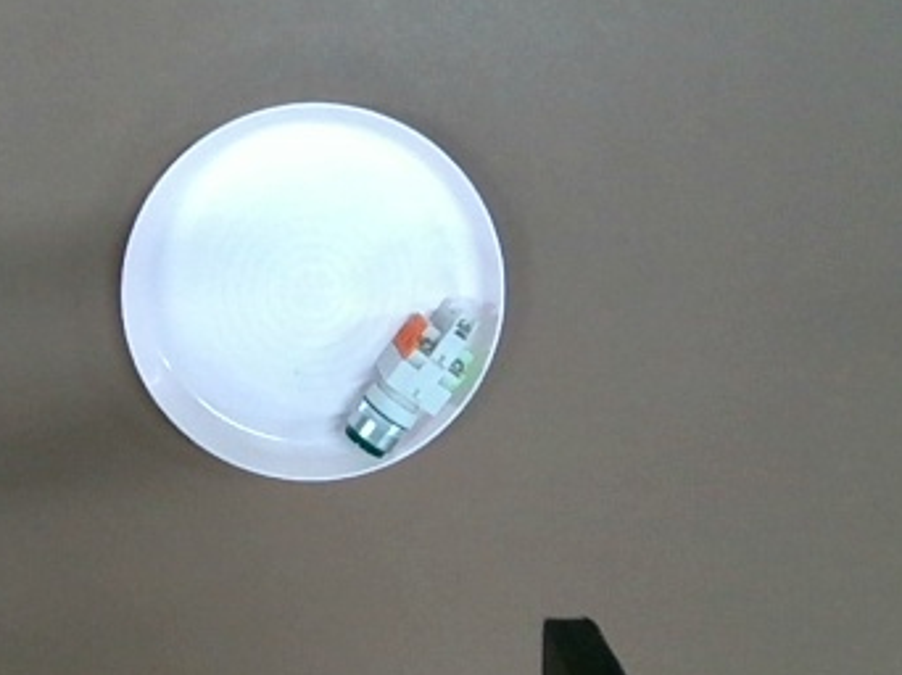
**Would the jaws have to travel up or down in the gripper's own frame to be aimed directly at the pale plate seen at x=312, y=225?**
Up.

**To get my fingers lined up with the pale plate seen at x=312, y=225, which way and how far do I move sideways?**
Right by 0.6in.

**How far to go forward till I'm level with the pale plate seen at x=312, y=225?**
Approx. 13.5in.

